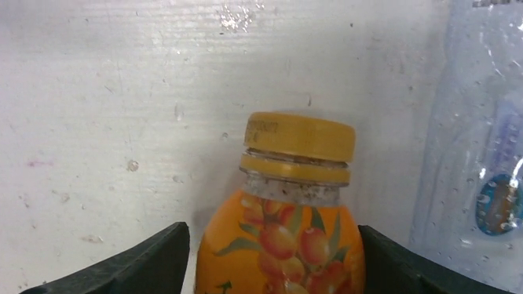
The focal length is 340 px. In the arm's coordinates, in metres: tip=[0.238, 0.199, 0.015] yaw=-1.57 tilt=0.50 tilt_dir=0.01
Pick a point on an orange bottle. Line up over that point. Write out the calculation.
Orange bottle: pixel (279, 277)
Spot straight below the gripper: (270, 229)
Gap right in the image ≈ 0.003 m
Gap up in the image ≈ 0.010 m (measured in the arm's xy plane; from this camera angle, the point appears below the landing spot)
Image right, in the arm's axes = (cos(yaw), sin(yaw)) = (cos(-1.57), sin(-1.57)) = (0.001, -1.000)
Image up, in the arm's axes = (-sin(yaw), cos(yaw)) = (1.000, 0.001)
Move = gap right × image right + gap up × image up = 0.003 × (0.001, -1.000) + 0.010 × (1.000, 0.001) = (0.010, -0.003) m
New position = tip + move = (0.238, 0.199) + (0.010, -0.003) = (0.248, 0.196) m
Distance to move = √(0.010² + (-0.003)²) = 0.010 m
Lined up before the move (within 0.02 m)? 0.010 < 0.02, so yes
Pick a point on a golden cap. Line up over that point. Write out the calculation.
Golden cap: pixel (293, 135)
Spot straight below the gripper: (270, 229)
Gap right in the image ≈ 0.008 m
Gap up in the image ≈ 0.048 m
Image right, in the arm's axes = (cos(yaw), sin(yaw)) = (cos(-1.57), sin(-1.57)) = (0.001, -1.000)
Image up, in the arm's axes = (-sin(yaw), cos(yaw)) = (1.000, 0.001)
Move = gap right × image right + gap up × image up = 0.008 × (0.001, -1.000) + 0.048 × (1.000, 0.001) = (0.048, -0.008) m
New position = tip + move = (0.238, 0.199) + (0.048, -0.008) = (0.286, 0.191) m
Distance to move = √(0.048² + (-0.008)²) = 0.049 m
Lined up before the move (within 0.02 m)? 0.049 ≥ 0.02, so no
